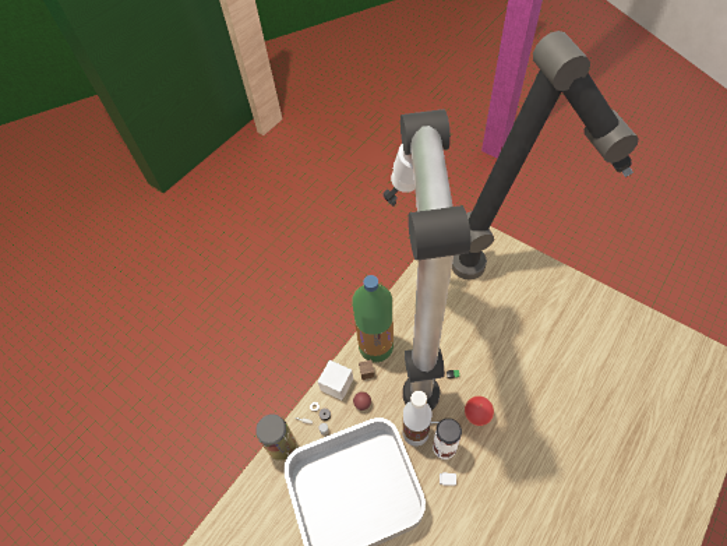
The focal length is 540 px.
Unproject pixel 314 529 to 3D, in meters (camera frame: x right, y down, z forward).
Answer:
(-0.101, 0.538, 1.140)

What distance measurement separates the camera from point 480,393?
1279mm

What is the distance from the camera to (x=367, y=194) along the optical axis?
2.470m

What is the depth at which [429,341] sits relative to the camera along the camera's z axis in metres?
0.969

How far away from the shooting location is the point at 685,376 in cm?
127.1

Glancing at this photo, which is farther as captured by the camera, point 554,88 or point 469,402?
point 469,402

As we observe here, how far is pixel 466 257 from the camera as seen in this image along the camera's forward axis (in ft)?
4.585

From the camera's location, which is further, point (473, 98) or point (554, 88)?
point (473, 98)

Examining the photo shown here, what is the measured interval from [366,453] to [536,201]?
1586 millimetres

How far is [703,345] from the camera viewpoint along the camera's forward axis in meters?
1.310

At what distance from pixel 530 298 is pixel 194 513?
1.275 m

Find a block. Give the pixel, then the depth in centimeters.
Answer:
(335, 380), 125.4 centimeters

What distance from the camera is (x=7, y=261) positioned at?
237.2 centimetres

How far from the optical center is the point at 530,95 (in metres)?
1.015

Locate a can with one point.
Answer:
[447, 439]

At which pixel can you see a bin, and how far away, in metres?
[353, 490], 1.176 metres

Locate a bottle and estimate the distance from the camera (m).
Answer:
[416, 419], 1.089 m

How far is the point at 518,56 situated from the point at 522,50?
0.029 metres

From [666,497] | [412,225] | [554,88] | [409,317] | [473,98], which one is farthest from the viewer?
[473,98]

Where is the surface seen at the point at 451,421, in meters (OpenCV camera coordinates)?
(0.183, 0.306, 1.113)

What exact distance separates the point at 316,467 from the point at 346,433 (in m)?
0.108
